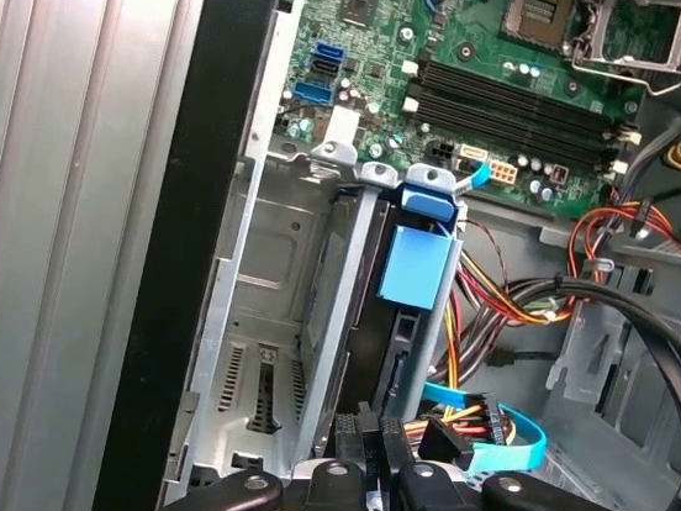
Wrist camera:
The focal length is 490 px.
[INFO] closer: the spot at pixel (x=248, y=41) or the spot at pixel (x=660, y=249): spot at pixel (x=248, y=41)
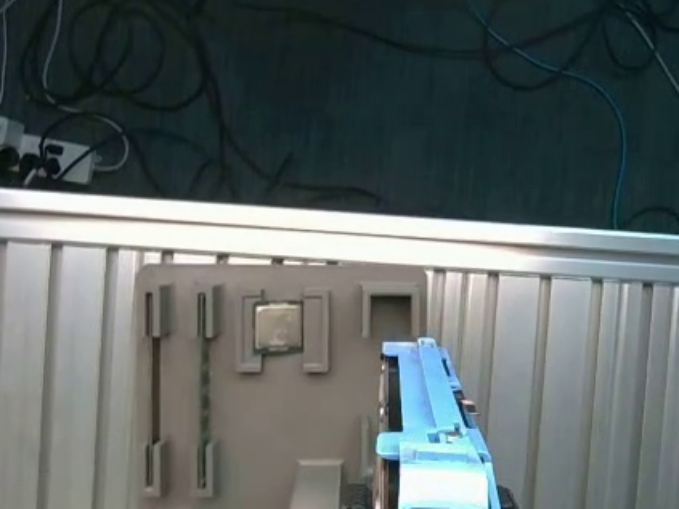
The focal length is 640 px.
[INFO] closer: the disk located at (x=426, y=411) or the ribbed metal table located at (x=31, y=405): disk
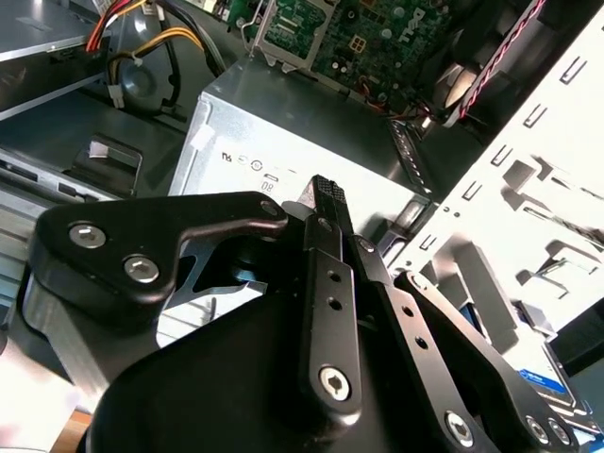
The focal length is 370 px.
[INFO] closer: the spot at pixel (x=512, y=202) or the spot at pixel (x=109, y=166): spot at pixel (x=109, y=166)
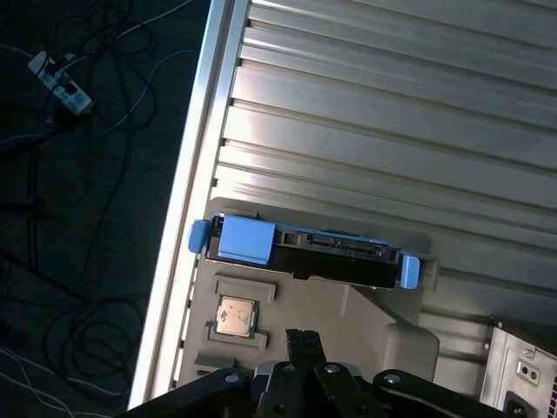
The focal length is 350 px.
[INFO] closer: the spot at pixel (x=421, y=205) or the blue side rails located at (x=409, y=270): blue side rails located at (x=409, y=270)
